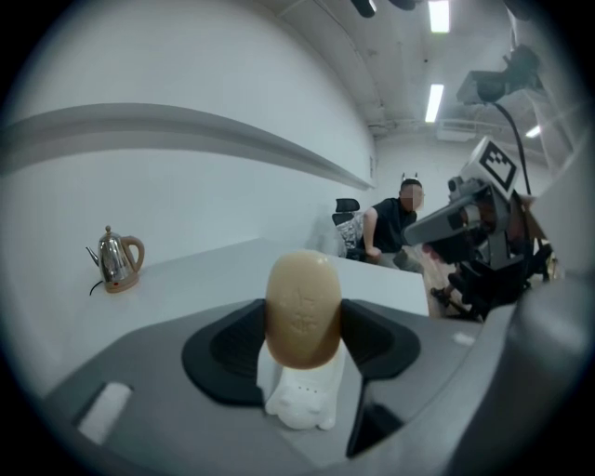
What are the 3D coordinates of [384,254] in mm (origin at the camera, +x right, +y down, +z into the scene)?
(694, 167, 1037)

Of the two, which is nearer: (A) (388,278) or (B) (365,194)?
(A) (388,278)

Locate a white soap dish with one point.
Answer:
[304,395]

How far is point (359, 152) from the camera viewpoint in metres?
2.22

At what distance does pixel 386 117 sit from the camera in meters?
2.49

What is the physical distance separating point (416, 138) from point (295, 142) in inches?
166.23

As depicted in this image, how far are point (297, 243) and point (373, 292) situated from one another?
103.8cm

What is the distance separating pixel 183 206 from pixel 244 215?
0.37m

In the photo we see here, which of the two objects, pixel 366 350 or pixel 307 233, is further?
pixel 307 233

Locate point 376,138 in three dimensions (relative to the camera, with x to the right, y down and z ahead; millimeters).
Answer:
(2302, -2880, 3422)

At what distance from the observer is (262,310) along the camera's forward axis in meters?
0.09

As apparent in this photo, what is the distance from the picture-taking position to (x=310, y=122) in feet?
3.45

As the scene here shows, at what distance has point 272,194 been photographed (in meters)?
1.05

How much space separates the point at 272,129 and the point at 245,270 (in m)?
0.84

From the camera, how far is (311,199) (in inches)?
58.00

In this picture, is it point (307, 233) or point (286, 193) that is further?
point (307, 233)

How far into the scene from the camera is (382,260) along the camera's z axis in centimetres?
95.2

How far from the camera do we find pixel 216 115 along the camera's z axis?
496 mm

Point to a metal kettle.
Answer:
(117,261)
